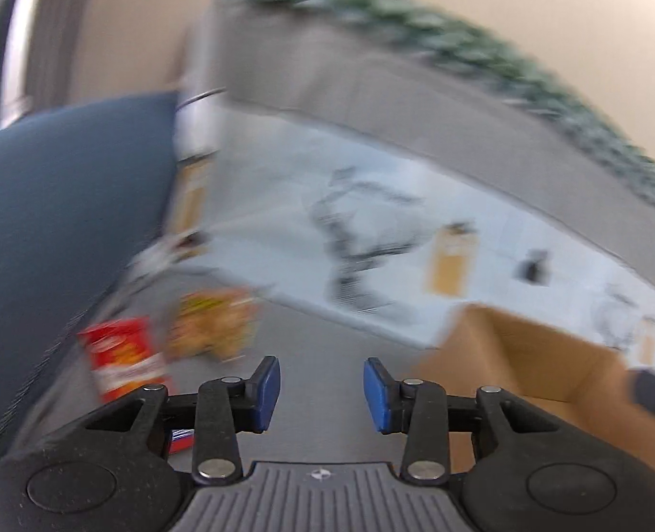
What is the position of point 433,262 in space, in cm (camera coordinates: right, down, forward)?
(17.1, -0.6, 55.8)

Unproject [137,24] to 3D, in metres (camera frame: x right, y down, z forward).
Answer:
(-0.423, -0.551, 0.578)

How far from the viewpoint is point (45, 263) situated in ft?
0.632

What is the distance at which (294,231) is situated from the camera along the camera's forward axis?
51.9cm

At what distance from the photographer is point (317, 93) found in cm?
49.9

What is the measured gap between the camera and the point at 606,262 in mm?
585

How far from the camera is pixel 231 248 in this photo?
0.489 metres

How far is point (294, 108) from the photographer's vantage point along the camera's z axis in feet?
1.646

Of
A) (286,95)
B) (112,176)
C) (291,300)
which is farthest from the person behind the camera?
(286,95)

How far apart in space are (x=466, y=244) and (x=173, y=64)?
27.50 inches

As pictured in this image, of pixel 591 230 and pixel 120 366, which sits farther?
pixel 591 230

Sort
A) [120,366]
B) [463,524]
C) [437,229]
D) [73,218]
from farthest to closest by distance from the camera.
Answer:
[437,229]
[120,366]
[73,218]
[463,524]

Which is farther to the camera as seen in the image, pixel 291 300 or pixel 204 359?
pixel 291 300

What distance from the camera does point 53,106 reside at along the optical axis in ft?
1.989

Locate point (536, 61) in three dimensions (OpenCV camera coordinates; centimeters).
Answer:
(47.8, -47.3, 60.9)

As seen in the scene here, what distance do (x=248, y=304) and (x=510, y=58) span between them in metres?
0.597

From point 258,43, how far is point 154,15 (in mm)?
365

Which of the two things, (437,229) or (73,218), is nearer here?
(73,218)

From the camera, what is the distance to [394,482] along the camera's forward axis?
0.182 feet

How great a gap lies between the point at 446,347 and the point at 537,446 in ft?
0.830

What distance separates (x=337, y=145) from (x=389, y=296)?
241 mm

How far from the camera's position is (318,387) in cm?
33.3

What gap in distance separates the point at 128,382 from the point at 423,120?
1.754 ft
